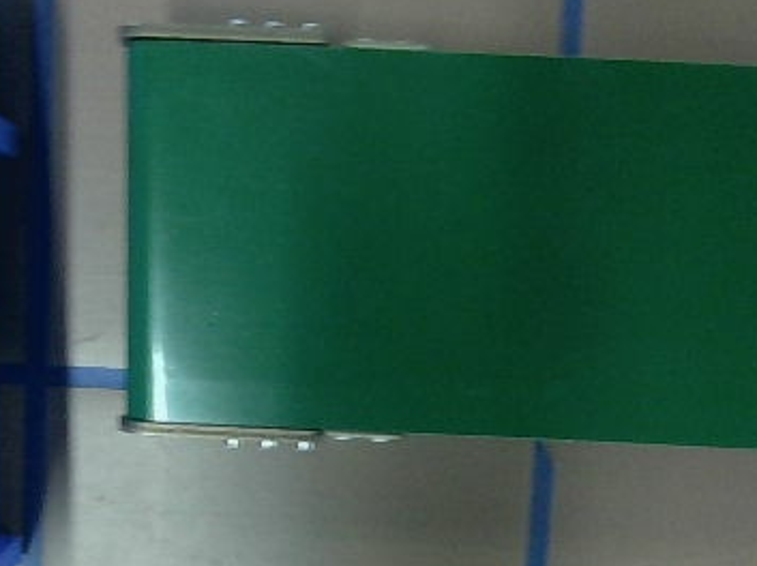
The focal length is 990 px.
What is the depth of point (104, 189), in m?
0.459
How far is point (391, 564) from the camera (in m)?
0.475
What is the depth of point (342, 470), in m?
0.471
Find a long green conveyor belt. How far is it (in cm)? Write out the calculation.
Pixel: (449, 243)
Opposite edges: (527, 436), (542, 59)
Apparent span = √((542 - 527)² + (436 - 59)²) = 377 px
Actual span ≈ 14.8 cm
Distance = focal length × actual span / apparent span = 990 × 14.8 / 377 = 38.9 cm
